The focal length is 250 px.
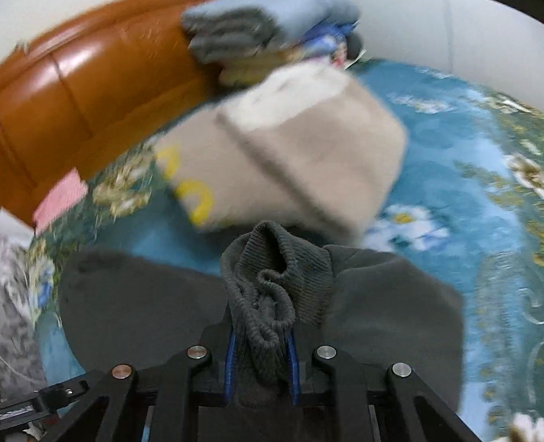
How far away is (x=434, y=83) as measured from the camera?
727 mm

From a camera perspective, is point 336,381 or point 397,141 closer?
point 336,381

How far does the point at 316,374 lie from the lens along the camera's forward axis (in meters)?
0.067

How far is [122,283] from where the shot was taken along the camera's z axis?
0.853ft

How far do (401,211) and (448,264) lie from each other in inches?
4.11

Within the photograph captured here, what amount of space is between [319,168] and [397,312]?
17.9 cm

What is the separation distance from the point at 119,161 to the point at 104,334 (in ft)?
2.231

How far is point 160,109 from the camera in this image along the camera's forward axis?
80.9cm

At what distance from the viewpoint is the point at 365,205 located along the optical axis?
0.259 meters

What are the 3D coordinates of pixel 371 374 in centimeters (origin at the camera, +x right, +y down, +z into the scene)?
(3.4, 5.1, 6.7)

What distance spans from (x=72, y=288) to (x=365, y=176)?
42.3cm

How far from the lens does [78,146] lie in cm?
61.6

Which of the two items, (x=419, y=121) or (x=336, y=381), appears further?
(x=419, y=121)

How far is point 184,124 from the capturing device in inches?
11.68

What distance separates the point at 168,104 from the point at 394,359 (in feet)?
3.288

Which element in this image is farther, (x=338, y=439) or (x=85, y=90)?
(x=85, y=90)

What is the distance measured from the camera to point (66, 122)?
0.549 m

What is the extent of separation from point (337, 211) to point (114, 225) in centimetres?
44.8

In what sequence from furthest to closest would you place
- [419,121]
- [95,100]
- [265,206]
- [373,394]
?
[95,100] → [419,121] → [265,206] → [373,394]

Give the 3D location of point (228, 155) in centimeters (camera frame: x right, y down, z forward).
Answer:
(-4.7, -7.1, 26.2)

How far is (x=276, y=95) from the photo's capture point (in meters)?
0.279

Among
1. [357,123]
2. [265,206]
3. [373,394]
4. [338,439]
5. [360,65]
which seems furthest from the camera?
[360,65]

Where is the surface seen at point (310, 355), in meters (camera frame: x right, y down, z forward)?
(0.014, 0.045, 0.075)
